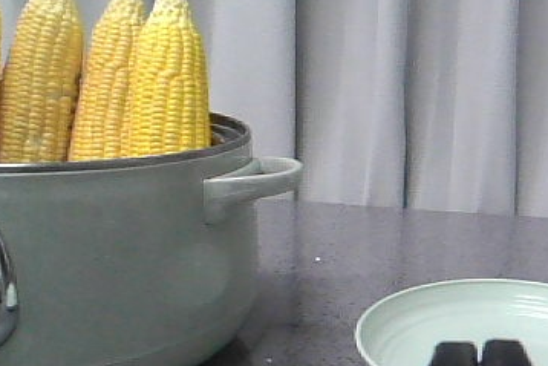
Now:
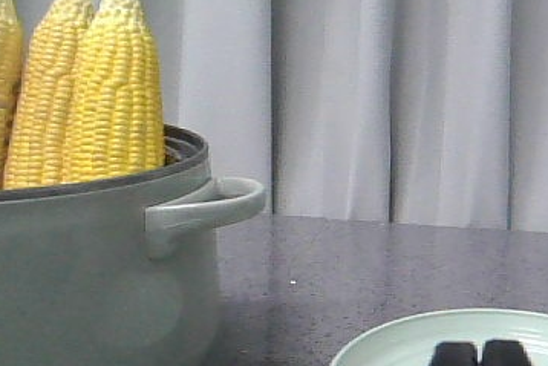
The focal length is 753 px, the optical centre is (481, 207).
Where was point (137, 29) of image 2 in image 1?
[186, 27]
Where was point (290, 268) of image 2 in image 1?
[314, 247]
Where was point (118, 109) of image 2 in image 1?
[172, 97]
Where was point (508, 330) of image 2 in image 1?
[515, 297]
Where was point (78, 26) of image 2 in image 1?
[133, 24]
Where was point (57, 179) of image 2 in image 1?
[116, 159]
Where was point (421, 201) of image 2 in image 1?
[434, 187]
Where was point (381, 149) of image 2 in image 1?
[397, 139]
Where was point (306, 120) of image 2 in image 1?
[327, 112]
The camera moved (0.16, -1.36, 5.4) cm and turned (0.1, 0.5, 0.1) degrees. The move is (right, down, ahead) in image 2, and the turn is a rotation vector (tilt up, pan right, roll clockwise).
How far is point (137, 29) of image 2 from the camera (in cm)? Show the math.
Match in image 1: (186, 27)
Lens distortion: small
Corrected for the turn = (186, 27) rotated by (-0.1, -0.5, -0.1) degrees = (178, 28)
Parallax in x = 178 - 137 = 41 px
Pixels from centre = 178 - 481 = -303 px
Depth = (focal length * move right - pixels from centre * move ahead) / parallax = (753 * 0.16 - (-303) * 5.4) / 41 = (120.48 - (-1636.2)) / 41 = 1756.68 / 41 = 42.8 cm
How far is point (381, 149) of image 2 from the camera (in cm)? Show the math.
Match in image 1: (397, 139)
Lens distortion: small
Corrected for the turn = (397, 139) rotated by (-0.1, -0.5, -0.1) degrees = (390, 140)
Parallax in x = 390 - 381 = 9 px, too small to triangulate
Depth ~ 79.1 cm
